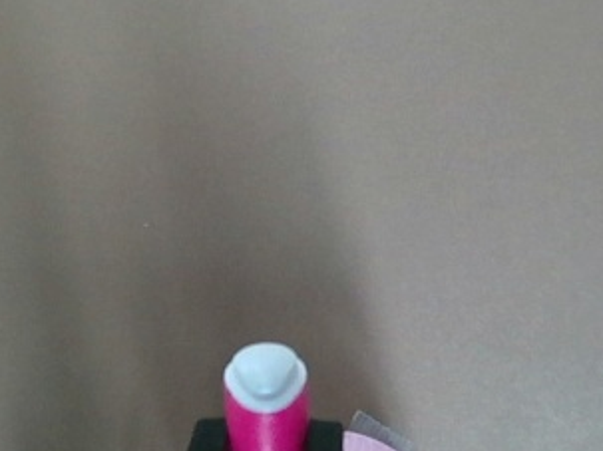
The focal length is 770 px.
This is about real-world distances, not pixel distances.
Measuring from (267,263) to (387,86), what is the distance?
0.080 metres

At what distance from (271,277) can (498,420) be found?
94 mm

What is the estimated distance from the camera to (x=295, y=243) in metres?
0.283

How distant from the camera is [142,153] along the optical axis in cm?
29.3

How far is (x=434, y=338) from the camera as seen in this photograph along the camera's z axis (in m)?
0.273

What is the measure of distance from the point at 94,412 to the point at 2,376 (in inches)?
1.46

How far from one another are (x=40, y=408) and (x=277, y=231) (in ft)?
0.348

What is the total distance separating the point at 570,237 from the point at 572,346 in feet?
0.126

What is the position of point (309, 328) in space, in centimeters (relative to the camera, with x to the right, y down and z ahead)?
(0.3, 3.7, 27.7)

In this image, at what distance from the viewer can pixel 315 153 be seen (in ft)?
0.941

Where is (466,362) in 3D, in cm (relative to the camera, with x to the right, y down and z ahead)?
(5.8, 4.8, 27.1)

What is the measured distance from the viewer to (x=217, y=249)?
0.935 ft

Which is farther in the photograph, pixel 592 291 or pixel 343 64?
pixel 343 64

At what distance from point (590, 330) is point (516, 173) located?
0.061 meters

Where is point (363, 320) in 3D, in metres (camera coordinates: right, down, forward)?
(0.022, 0.034, 0.276)

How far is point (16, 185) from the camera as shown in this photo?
296 millimetres

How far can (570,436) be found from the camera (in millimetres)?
263

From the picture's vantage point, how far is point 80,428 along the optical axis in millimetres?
280

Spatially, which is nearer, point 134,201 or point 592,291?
point 592,291

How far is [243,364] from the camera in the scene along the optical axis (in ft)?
0.478
